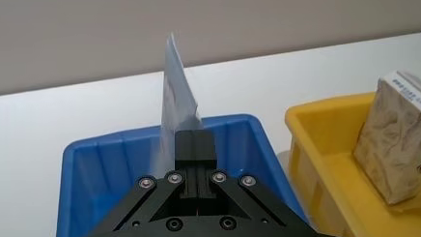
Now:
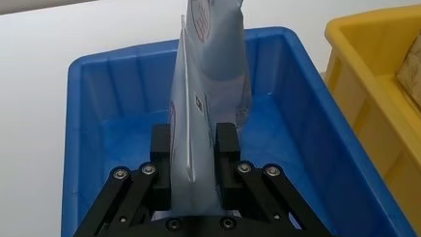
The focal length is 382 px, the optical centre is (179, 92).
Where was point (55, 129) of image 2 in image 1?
[48, 205]
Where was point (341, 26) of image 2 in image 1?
[297, 113]
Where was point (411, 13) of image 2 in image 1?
[357, 101]
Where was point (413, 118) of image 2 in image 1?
[367, 193]
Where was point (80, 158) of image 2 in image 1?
[70, 236]
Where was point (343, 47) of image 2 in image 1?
[299, 133]
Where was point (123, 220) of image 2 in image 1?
on the gripper
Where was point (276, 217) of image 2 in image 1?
on the gripper
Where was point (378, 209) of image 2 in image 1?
out of view
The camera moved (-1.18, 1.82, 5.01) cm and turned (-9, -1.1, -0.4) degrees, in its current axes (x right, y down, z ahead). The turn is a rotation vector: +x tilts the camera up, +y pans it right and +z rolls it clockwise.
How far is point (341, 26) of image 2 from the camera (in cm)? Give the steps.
Same point in image 1: (297, 113)
Lens distortion: small
With the camera's turn undone = (297, 113) rotated by (9, 1.1, 0.4) degrees = (306, 54)
Disparity in x = 306 - 341 = -35 px
Pixels from centre = 306 - 179 = 127 px
Depth = (focal length * move right - pixels from centre * move ahead) / disparity = (382 * (-1.18) - 127 * 5.01) / (-35) = (-450.76 - 636.27) / (-35) = -1087.03 / (-35) = 31.1 cm
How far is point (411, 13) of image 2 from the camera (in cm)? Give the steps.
Same point in image 1: (357, 101)
Lens distortion: small
With the camera's turn undone = (357, 101) rotated by (9, 1.1, 0.4) degrees = (368, 42)
Disparity in x = 368 - 411 = -43 px
Pixels from centre = 368 - 179 = 189 px
Depth = (focal length * move right - pixels from centre * move ahead) / disparity = (382 * (-1.18) - 189 * 5.01) / (-43) = (-450.76 - 946.89) / (-43) = -1397.65 / (-43) = 32.5 cm
